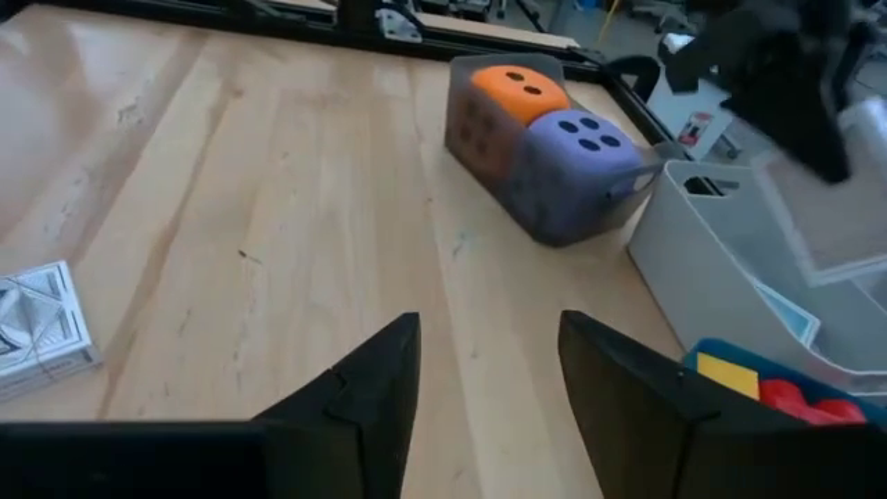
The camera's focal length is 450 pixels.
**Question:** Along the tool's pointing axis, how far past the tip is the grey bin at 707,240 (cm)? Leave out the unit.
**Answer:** 19.1

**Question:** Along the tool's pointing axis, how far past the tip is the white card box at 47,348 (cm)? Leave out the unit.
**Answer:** 9.3

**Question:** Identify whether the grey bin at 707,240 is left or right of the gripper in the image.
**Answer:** right

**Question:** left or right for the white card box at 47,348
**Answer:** left

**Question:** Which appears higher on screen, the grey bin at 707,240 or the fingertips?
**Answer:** the grey bin at 707,240

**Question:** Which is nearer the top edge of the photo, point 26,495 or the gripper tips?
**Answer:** the gripper tips

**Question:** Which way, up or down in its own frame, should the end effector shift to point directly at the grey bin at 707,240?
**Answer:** down

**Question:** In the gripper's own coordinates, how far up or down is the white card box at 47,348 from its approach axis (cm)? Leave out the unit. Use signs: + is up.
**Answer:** -6.6

